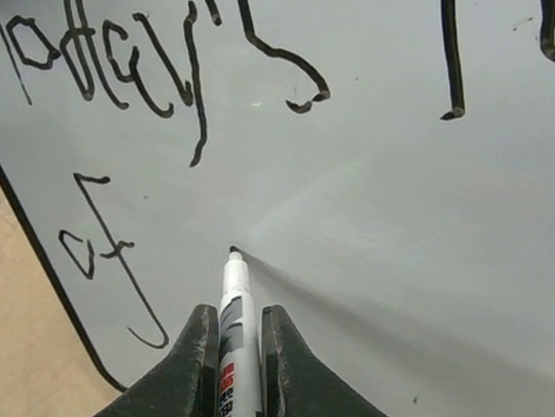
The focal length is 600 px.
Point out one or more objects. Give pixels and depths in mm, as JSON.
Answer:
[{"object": "white marker", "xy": [233, 373], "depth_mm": 119}]

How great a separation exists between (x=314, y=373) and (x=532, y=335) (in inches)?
3.35

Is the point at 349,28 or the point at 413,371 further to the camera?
the point at 413,371

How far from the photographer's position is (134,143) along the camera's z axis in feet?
0.638

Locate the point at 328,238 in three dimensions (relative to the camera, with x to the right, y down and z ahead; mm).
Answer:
(15, 9, 182)

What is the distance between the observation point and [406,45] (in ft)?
0.465

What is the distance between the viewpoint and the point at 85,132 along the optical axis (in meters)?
0.202

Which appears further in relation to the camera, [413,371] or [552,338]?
[413,371]

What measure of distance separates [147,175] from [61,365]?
19.3cm

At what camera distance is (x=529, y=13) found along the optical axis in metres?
0.128

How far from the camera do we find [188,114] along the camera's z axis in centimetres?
17.9

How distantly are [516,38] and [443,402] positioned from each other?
121 millimetres

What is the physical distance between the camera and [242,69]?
0.536ft

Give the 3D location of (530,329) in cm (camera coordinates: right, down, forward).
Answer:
(7.0, 3.4, 16.8)

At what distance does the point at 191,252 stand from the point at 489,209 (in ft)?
0.337

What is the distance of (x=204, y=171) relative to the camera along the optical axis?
189 mm

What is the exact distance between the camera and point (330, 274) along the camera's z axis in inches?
7.47

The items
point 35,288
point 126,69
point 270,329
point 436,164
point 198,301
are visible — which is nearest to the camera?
point 270,329
